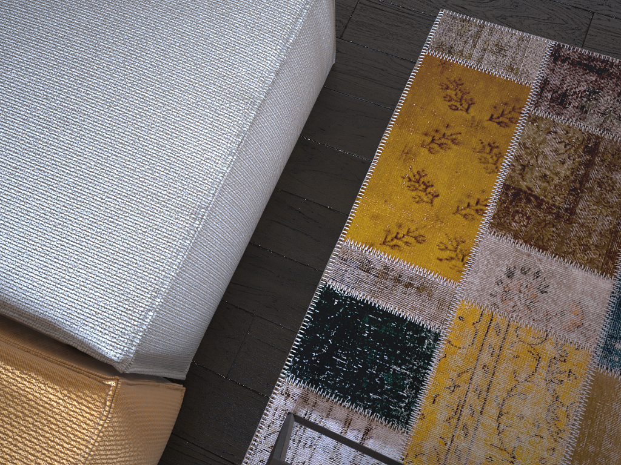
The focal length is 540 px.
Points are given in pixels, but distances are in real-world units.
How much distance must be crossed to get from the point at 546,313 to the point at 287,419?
0.60m

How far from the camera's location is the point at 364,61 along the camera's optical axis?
1.40m

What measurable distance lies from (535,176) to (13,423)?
115cm

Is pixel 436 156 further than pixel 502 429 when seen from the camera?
Yes

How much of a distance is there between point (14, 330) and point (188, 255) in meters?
0.32

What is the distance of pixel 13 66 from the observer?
0.98m

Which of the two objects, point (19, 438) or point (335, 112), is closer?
point (19, 438)

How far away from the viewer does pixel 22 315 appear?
35.3 inches

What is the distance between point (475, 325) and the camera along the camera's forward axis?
116 centimetres

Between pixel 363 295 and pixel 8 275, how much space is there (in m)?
0.70

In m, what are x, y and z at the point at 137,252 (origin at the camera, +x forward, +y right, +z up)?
(0.90, -0.29, -0.03)

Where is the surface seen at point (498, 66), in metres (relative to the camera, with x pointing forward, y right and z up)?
(1.35, 0.47, 0.43)

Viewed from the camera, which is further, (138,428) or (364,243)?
(364,243)

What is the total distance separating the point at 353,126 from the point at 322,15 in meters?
0.30

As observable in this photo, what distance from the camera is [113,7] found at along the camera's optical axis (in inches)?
39.8

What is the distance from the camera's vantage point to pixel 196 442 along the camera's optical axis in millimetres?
1145

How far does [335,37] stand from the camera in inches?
56.1

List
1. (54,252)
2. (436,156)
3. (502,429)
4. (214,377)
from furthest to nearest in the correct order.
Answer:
(436,156) → (214,377) → (502,429) → (54,252)

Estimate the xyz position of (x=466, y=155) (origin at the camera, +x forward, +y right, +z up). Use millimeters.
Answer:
(1286, 372, 192)

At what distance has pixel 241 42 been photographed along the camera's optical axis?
39.7 inches

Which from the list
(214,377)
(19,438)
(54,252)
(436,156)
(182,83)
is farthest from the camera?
(436,156)

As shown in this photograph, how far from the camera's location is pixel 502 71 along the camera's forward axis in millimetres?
1346
